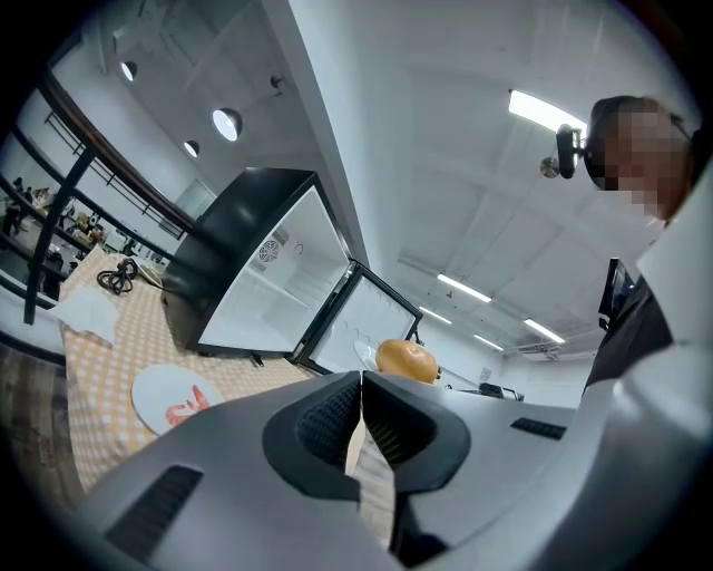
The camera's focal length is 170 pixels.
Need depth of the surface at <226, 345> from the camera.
roughly 0.33 m
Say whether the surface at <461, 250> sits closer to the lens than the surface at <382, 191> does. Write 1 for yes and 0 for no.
0
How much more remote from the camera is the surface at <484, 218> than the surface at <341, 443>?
roughly 2.52 m
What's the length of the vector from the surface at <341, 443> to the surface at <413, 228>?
roughly 4.25 m
